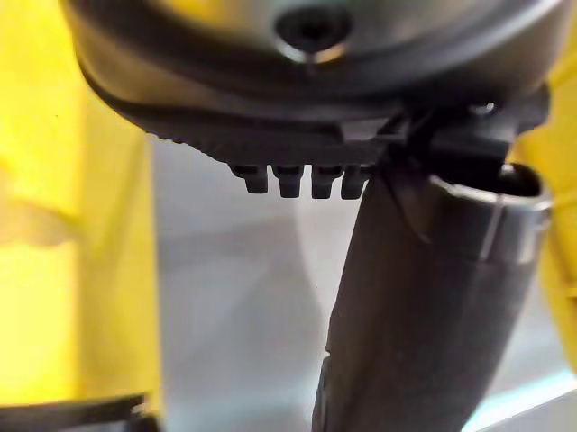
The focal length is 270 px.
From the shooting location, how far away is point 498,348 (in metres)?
0.052

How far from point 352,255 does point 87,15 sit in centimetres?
6.6

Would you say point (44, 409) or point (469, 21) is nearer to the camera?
point (469, 21)

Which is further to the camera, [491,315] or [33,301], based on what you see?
[33,301]

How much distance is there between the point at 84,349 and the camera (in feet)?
0.727

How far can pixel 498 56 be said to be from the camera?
4.0 cm

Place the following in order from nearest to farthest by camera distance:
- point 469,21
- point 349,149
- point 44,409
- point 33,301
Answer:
1. point 469,21
2. point 349,149
3. point 44,409
4. point 33,301

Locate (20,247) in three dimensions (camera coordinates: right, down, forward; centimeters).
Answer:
(-18.0, 1.1, 17.0)

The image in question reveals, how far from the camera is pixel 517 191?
0.154 feet

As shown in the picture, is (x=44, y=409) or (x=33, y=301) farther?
(x=33, y=301)

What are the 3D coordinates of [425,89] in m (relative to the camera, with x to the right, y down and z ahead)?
(0.020, -0.023, 0.043)

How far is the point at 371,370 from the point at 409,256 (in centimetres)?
3.0

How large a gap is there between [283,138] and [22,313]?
0.216 metres

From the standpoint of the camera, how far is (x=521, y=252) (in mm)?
44

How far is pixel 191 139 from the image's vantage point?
6.1 cm

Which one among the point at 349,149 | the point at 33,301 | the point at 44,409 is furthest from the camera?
the point at 33,301

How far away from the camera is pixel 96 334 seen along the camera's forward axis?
0.785 feet

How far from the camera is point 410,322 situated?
0.171ft

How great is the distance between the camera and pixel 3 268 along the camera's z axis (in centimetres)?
15.6

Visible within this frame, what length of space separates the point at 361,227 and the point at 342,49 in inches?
1.41

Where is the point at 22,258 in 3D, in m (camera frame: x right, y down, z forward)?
(-0.178, 0.018, 0.170)
